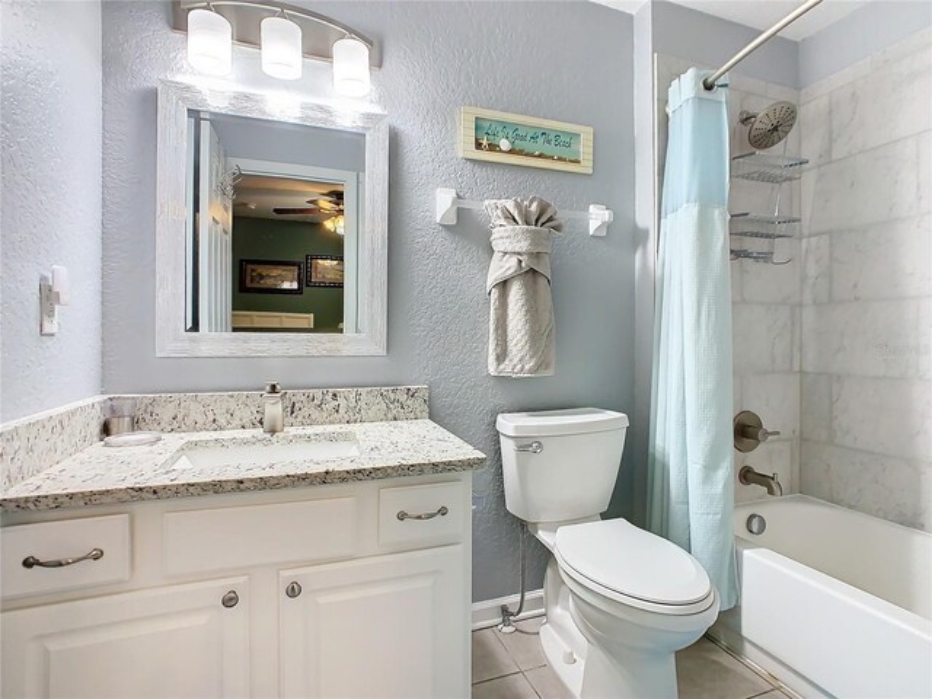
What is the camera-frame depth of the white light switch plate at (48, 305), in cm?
108.1
